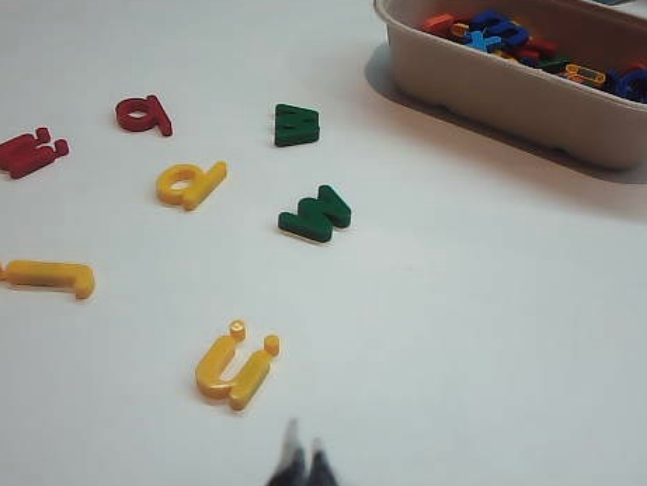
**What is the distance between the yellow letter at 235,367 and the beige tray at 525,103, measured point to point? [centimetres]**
About 19.8 cm

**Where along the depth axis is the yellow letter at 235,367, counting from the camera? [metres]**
About 0.228 m

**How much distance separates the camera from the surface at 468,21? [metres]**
About 0.399 m

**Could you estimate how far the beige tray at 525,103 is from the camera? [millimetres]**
About 318 mm

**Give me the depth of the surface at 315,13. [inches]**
About 17.4 in

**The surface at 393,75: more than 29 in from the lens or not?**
No

